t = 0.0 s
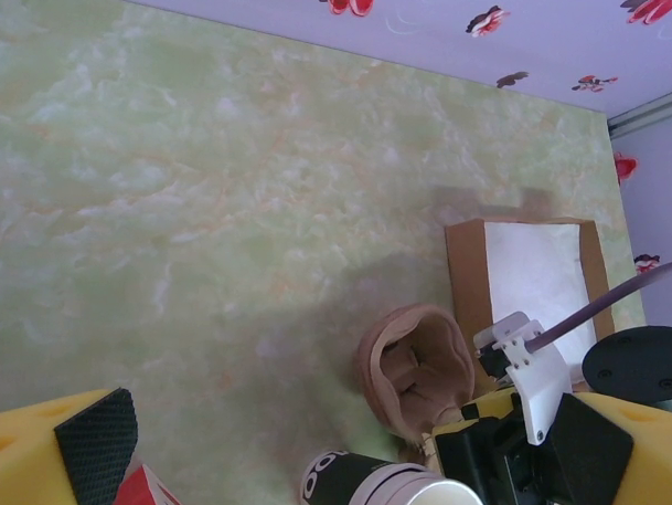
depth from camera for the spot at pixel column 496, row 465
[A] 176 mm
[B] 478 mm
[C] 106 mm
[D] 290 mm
D
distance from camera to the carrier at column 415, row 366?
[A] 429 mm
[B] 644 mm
A
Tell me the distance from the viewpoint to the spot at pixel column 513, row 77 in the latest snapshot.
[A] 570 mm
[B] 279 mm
A
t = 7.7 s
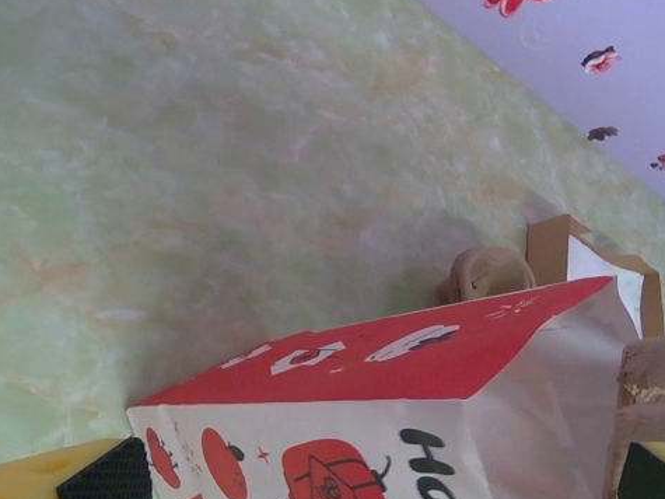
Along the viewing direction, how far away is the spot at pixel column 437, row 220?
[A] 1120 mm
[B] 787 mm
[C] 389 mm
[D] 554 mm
D
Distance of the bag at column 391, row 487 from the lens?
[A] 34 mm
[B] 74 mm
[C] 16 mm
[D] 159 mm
D
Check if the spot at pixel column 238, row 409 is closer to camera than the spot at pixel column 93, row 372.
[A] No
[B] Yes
B
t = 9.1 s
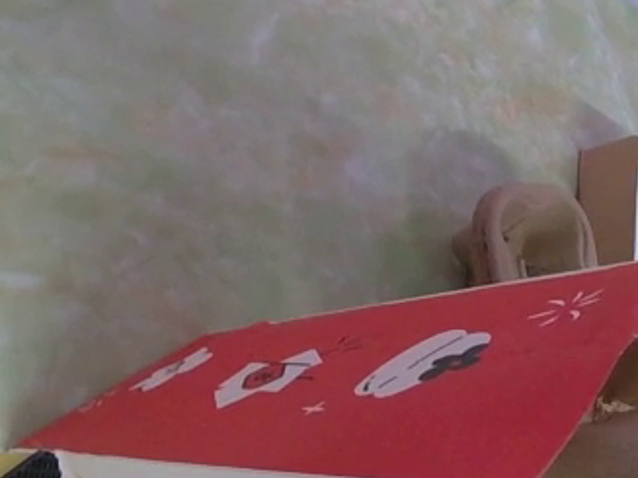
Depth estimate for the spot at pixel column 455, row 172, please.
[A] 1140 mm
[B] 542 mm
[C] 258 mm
B
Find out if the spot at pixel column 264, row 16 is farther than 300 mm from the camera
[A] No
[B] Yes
B
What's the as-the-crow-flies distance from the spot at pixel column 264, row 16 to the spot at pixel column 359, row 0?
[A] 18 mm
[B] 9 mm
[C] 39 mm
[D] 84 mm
D
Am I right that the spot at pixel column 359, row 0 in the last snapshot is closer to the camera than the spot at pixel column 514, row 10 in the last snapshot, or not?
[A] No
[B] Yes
B
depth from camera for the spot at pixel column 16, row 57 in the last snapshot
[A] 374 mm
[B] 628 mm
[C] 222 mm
A
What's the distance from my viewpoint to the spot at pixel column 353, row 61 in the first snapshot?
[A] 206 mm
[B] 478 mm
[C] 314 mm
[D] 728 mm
B
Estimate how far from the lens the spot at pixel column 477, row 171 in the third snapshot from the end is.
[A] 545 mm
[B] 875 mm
A
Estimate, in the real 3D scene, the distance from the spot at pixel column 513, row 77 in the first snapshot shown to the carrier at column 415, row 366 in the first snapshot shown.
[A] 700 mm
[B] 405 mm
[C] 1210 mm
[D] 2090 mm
B
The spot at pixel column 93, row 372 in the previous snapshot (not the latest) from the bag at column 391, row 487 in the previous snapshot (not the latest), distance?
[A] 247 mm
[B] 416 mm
A
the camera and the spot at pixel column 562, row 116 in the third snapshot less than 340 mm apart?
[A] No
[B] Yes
A
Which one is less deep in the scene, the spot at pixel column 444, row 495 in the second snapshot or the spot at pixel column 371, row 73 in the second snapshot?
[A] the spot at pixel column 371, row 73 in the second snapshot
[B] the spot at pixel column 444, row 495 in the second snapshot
B
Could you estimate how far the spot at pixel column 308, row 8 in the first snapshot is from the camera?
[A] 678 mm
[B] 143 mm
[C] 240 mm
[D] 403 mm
D
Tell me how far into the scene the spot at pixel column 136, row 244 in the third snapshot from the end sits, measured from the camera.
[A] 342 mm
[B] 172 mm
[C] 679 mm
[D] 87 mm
A
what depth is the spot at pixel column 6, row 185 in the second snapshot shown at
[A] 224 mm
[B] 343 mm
B
